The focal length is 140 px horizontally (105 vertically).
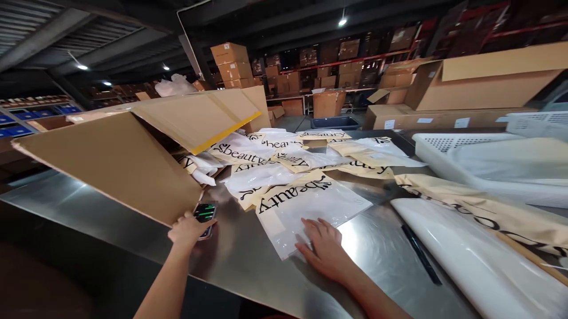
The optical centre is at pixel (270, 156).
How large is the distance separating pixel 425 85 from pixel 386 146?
4.751 feet

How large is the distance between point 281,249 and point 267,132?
2.829 feet

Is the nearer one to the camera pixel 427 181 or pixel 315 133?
pixel 427 181

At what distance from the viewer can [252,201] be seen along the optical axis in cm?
51.7

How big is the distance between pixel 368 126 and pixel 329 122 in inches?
20.60

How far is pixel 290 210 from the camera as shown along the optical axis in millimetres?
459

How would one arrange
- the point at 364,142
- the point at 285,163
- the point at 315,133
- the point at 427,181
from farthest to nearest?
the point at 315,133 → the point at 364,142 → the point at 285,163 → the point at 427,181

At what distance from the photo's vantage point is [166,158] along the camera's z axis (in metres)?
0.481

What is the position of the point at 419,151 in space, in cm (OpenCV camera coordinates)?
(68.6, -3.3, 64.5)

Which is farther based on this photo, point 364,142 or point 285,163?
point 364,142

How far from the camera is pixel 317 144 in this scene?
3.176 ft

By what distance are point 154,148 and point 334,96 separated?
3575mm

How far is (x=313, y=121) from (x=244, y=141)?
44.39 inches

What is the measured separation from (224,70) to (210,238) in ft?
12.520

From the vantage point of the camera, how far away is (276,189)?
21.48 inches

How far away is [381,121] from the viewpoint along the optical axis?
5.118ft

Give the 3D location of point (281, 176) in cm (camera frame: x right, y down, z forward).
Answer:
(4.9, 11.4, 59.9)

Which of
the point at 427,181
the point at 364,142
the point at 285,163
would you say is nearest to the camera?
the point at 427,181

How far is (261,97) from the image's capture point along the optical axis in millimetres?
1010

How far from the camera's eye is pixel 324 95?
3.047m

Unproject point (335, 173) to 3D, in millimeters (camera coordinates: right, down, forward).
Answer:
(317, 106, 678)

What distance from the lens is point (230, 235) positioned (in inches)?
29.62
